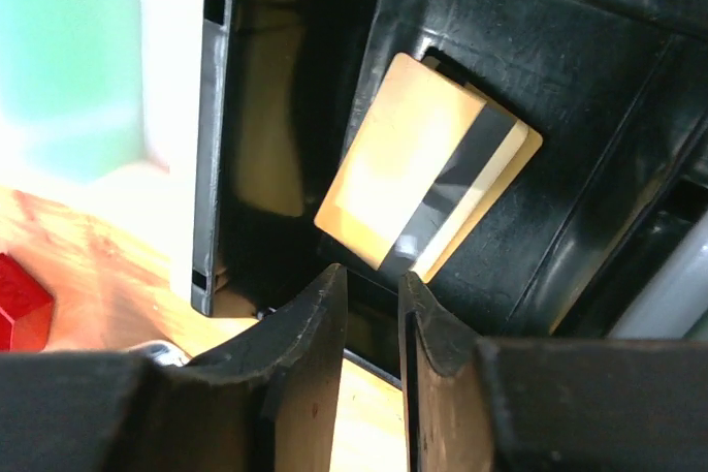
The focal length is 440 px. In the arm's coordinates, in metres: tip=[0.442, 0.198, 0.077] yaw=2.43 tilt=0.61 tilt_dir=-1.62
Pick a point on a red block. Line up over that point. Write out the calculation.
Red block: pixel (5, 301)
Spot straight below the gripper: (413, 229)
Error right in the picture ≈ -0.365 m
Error up in the picture ≈ -0.128 m
Picture right, in the arm's axes = (cos(yaw), sin(yaw)) = (cos(2.43), sin(2.43)) = (-0.757, 0.653)
Picture up, in the arm's axes = (-sin(yaw), cos(yaw)) = (-0.653, -0.757)
Move = error right × picture right + error up × picture up = -0.365 × (-0.757, 0.653) + (-0.128) × (-0.653, -0.757) = (0.360, -0.141) m
Target = tip + move = (0.442, 0.198) + (0.360, -0.141) = (0.802, 0.057) m
Distance to move = √(0.360² + (-0.141)²) = 0.387 m
Lined up before moving (within 0.02 m)? 0.387 ≥ 0.02, so no
